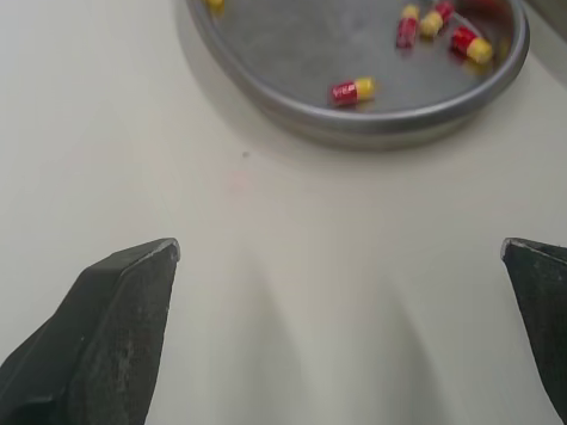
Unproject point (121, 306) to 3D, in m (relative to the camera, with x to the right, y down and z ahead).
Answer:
(-0.024, 0.014, 0.071)

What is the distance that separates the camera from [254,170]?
6.47 inches

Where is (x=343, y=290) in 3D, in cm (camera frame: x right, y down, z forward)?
(1.8, 2.4, 14.5)

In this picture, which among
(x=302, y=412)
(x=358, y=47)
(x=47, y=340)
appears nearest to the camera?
(x=47, y=340)

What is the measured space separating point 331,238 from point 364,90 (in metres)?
0.06

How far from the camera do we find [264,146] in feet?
0.55

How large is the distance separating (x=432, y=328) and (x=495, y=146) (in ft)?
0.23

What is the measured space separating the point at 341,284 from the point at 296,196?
0.111ft

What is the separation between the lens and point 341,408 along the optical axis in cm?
13.1

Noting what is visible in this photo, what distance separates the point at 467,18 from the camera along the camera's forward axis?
7.26 inches

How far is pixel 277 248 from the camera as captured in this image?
15.2cm

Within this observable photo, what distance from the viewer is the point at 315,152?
0.17 meters

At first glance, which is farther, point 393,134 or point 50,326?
point 393,134

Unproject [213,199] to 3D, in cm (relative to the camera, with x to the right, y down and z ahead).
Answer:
(-2.4, -0.4, 16.0)

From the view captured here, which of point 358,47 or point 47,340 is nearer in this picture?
point 47,340

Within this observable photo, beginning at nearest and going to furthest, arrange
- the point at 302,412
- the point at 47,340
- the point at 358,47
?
the point at 47,340 → the point at 302,412 → the point at 358,47

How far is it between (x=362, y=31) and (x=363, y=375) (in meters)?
0.13

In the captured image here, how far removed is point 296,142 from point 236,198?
3.1 cm

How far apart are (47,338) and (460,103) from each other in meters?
0.13

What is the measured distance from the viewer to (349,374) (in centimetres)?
13.5

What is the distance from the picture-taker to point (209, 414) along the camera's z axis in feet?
0.43

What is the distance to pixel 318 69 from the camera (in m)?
0.18

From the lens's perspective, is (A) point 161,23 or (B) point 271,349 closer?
(B) point 271,349
